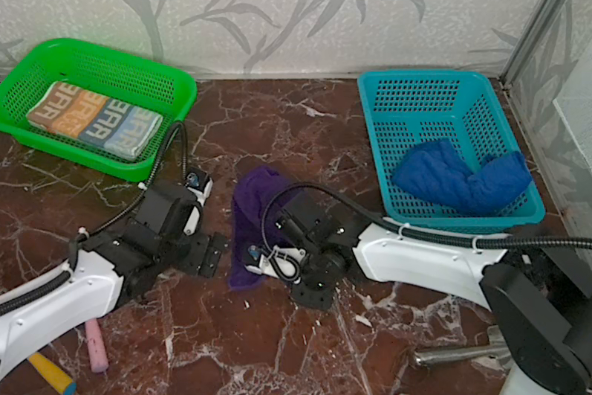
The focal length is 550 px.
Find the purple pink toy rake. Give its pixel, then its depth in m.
(99, 361), 0.832 m
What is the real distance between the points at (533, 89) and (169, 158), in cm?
81.6
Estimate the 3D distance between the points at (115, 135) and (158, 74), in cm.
15.4
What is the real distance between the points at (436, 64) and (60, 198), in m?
0.882
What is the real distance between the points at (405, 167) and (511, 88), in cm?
41.4
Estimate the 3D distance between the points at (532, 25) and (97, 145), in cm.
94.0
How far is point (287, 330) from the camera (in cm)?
88.2
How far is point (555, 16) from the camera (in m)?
1.115
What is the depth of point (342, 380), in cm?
83.2
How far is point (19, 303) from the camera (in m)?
0.509
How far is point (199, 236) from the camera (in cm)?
78.8
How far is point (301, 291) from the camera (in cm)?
82.1
